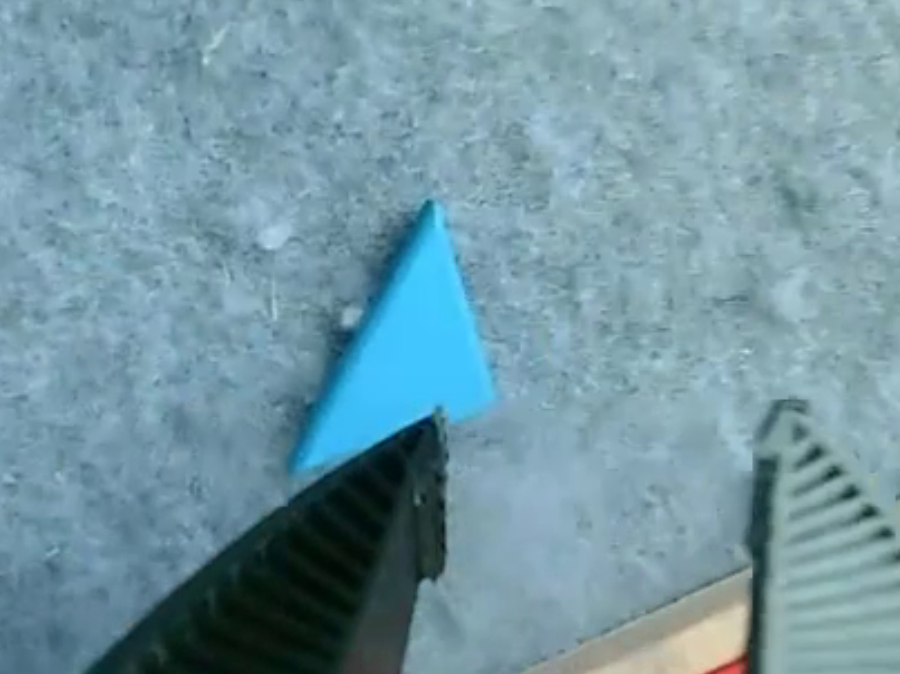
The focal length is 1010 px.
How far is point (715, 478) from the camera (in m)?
0.176
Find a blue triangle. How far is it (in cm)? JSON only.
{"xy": [409, 364], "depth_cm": 15.4}
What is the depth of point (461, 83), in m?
0.157
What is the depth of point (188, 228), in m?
0.154
